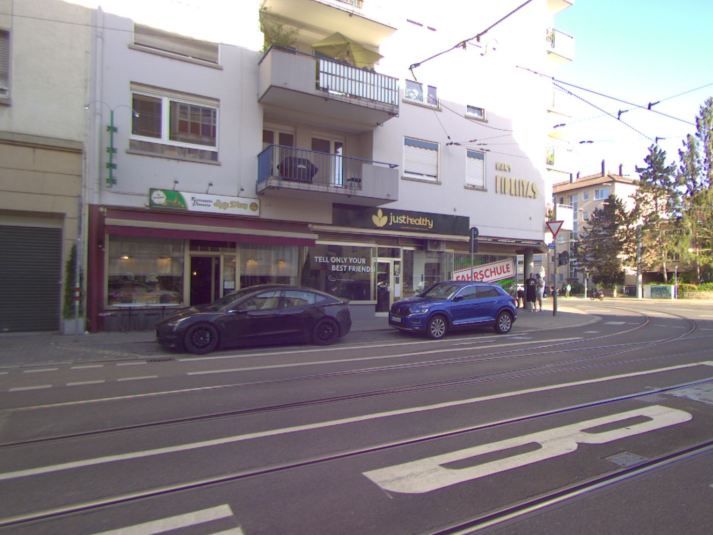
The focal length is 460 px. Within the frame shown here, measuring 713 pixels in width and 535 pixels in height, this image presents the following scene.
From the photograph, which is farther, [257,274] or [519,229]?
[519,229]

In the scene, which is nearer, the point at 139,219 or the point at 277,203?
the point at 139,219

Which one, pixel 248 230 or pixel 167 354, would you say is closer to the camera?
pixel 167 354

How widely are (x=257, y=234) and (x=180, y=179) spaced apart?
261 cm

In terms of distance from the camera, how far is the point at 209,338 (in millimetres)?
10295

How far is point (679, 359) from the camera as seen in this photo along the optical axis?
8117 mm

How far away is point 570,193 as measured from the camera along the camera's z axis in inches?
2589

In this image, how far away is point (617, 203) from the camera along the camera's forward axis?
54487mm

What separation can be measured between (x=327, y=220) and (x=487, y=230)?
720 cm

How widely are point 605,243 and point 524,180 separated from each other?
4022 cm

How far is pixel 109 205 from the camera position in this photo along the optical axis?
13.0 m

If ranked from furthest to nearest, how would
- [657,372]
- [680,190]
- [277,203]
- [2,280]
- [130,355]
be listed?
[680,190] > [277,203] > [2,280] > [130,355] > [657,372]

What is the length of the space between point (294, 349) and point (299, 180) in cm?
549

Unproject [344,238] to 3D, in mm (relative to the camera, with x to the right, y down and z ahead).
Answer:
(-389, -1021, 16768)

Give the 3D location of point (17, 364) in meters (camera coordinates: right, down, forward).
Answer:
(-6.05, 1.66, 8.70)

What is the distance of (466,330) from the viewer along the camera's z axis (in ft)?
44.9

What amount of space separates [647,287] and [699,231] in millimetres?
8126

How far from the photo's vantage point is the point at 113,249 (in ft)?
44.6

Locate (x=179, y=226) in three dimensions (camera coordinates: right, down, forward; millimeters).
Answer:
(-4740, -1075, 12805)

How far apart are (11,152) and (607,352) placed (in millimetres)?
14466

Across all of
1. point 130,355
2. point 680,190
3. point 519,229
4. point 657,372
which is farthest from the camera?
point 680,190

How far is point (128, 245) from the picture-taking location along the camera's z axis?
13789 millimetres

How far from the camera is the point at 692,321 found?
51.5 feet
